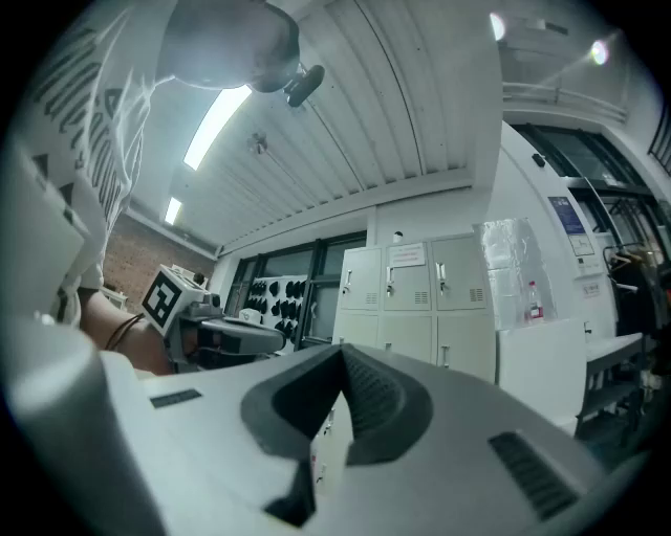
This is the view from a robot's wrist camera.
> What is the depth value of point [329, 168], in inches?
~65.7in
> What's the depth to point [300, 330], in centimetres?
~197.6cm
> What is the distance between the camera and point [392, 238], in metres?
~1.574m
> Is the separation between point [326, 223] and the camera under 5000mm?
Yep
